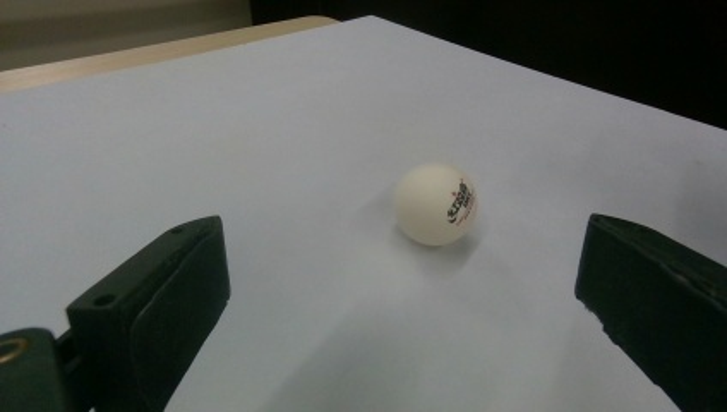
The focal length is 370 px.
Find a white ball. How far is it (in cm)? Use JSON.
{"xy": [434, 198], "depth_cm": 16.3}
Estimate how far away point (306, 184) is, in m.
0.22
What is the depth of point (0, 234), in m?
0.17
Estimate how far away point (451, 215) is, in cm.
16.2
